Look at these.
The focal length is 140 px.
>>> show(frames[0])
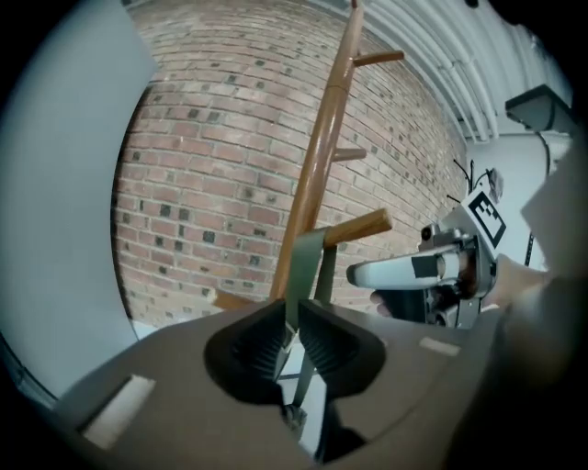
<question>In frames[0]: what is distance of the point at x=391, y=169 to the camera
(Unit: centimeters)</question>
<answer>56.4</answer>
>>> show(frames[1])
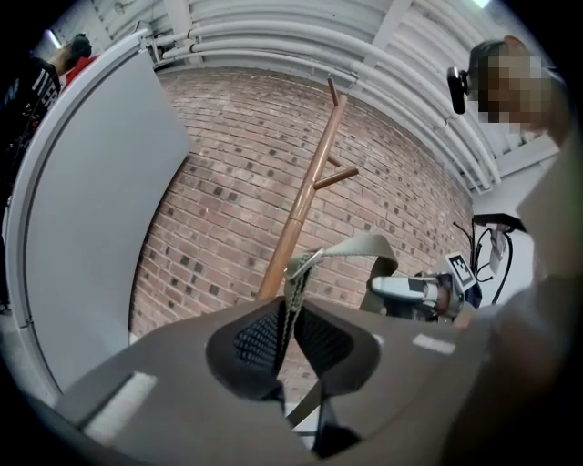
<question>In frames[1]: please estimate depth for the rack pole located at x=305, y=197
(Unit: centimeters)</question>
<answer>25.5</answer>
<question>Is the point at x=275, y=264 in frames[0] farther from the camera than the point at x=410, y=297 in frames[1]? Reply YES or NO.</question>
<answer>YES</answer>
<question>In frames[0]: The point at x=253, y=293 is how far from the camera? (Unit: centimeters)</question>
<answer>53.4</answer>
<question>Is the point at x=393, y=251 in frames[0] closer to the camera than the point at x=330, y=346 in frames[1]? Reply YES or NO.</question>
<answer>NO</answer>
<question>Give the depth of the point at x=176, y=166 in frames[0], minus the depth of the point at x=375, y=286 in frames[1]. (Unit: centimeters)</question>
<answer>19.4</answer>
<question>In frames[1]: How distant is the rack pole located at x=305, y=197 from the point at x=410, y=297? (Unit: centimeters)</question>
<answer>23.3</answer>
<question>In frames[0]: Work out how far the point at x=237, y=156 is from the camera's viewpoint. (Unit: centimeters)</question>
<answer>40.5</answer>
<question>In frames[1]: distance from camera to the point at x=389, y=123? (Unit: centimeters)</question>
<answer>80.4</answer>
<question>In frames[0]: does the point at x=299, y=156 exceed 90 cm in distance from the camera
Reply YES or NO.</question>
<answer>NO</answer>
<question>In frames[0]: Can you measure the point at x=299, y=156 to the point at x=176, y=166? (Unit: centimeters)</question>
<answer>43.0</answer>
